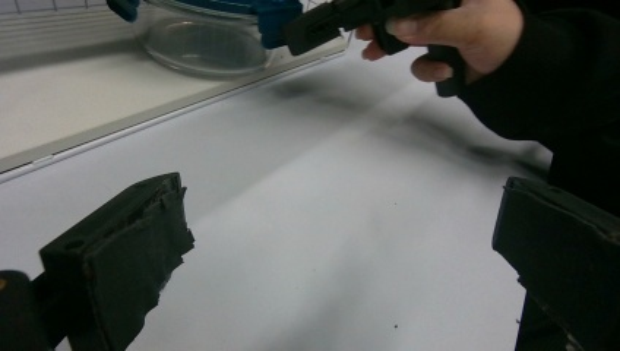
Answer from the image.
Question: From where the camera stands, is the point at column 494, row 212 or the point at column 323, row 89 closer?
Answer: the point at column 494, row 212

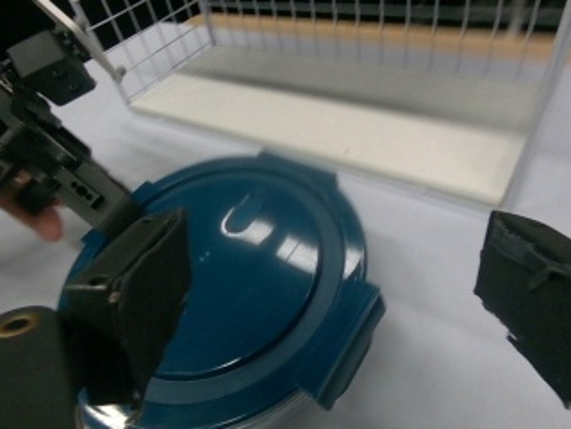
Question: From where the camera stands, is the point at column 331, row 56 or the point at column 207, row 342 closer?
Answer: the point at column 207, row 342

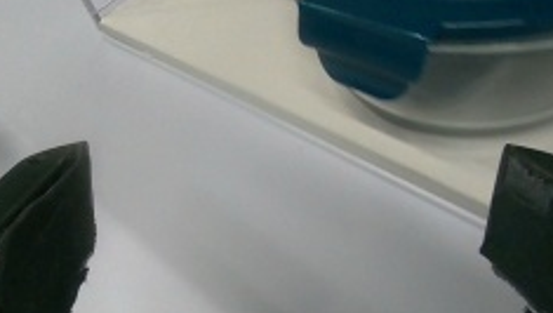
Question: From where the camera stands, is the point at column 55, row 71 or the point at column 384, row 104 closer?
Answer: the point at column 384, row 104

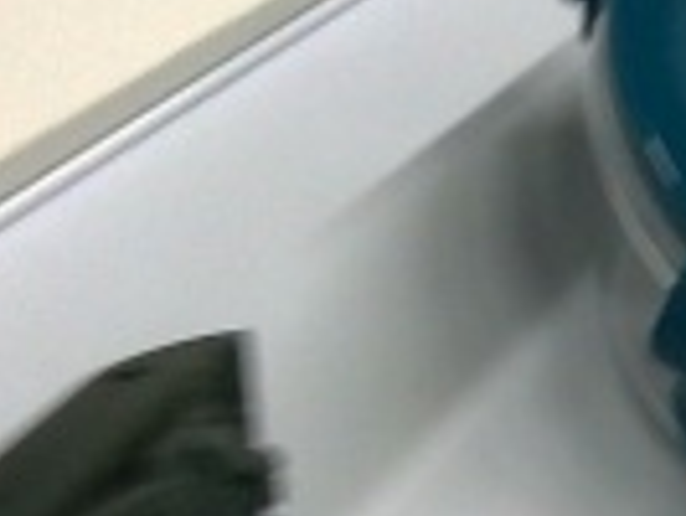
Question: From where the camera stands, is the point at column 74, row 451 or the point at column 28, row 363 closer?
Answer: the point at column 74, row 451

